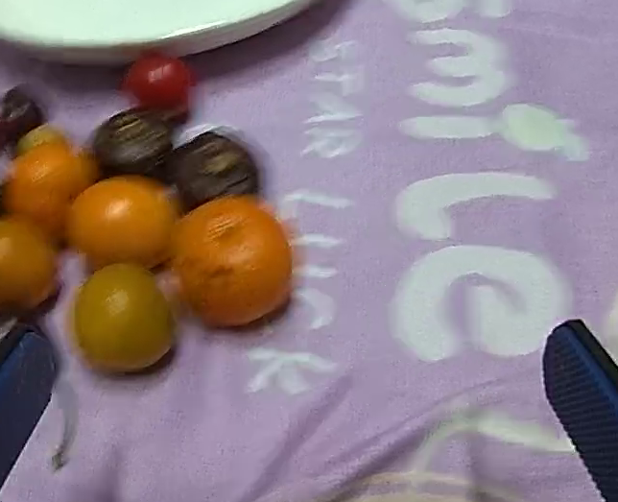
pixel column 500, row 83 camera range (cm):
27.4
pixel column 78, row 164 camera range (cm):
21.6
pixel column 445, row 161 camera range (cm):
24.7
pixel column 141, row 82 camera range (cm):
24.5
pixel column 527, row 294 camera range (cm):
21.0
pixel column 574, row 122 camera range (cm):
25.7
